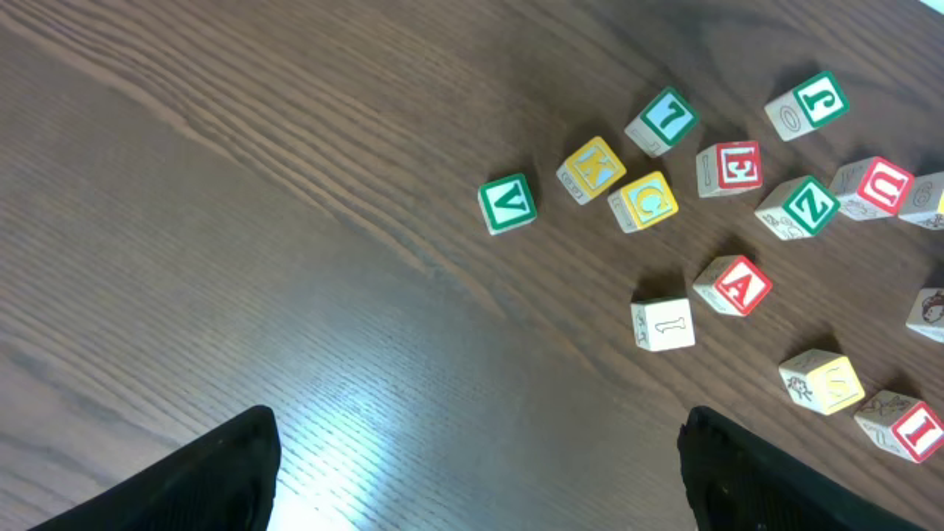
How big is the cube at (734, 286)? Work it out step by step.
Real span ≈ 3.9 cm
Endpoints: (711, 263), (755, 307)
Apparent span = √((755 - 711)² + (307 - 263)²) = 62 px
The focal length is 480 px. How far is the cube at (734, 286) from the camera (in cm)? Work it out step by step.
Depth = focal length × real span / apparent span = 480 × 3.9 / 62 = 30.2 cm
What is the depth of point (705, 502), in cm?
8.4
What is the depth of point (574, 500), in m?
0.331
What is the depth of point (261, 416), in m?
0.090
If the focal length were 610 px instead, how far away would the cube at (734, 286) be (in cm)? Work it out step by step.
Depth = focal length × real span / apparent span = 610 × 3.9 / 62 = 38.4 cm
